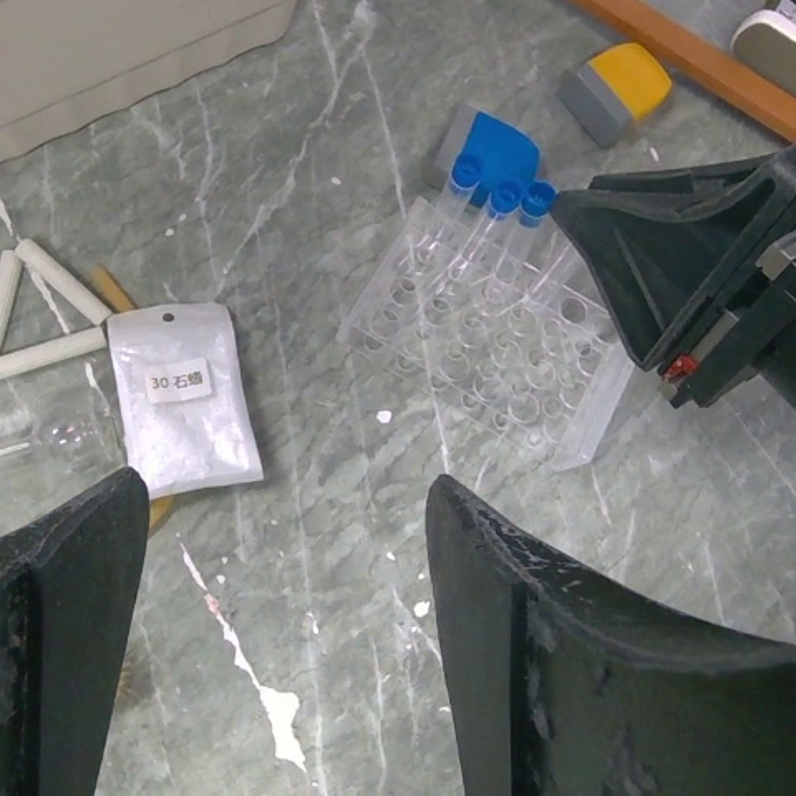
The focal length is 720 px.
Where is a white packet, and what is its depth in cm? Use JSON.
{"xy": [191, 446], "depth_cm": 32.6}
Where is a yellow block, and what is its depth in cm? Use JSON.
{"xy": [626, 67], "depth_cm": 39.7}
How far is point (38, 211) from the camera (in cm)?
36.6
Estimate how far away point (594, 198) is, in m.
0.268
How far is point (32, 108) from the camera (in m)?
0.331
